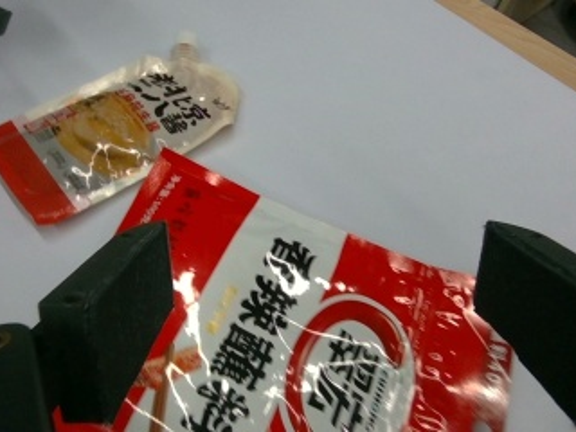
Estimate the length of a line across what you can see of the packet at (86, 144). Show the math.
Real span ~ 16.2 cm
Edges: (6, 185), (225, 75)
Span in pixels = sqrt((225 - 6)**2 + (185 - 75)**2) = 245 px
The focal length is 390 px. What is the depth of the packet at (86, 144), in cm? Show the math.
Distance from the camera = focal length * real span / span in pixels = 390 * 16.2 / 245 = 25.8 cm
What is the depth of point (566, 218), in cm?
26.7
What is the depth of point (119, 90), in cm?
26.8
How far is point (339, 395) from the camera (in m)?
0.191
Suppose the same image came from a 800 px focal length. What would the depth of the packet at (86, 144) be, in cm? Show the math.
Distance from the camera = focal length * real span / span in pixels = 800 * 16.2 / 245 = 52.9 cm
